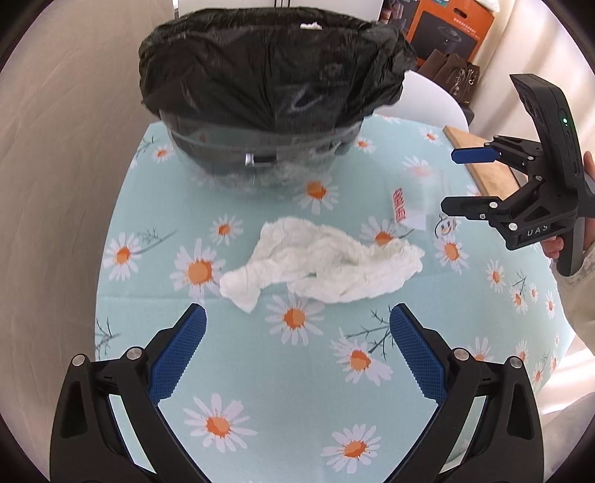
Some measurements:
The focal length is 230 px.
Compute the norm of the vector from the crumpled tissue at (323, 260) to the tabletop at (297, 389).
Answer:
12.3cm.
Distance from camera: which is greater, the bin at (271, 86) or the surface at (344, 293)?
Answer:
The surface at (344, 293).
Okay, the surface at (140, 371) versus the tabletop at (297, 389): which one's closer to the camera?
Answer:
The surface at (140, 371).
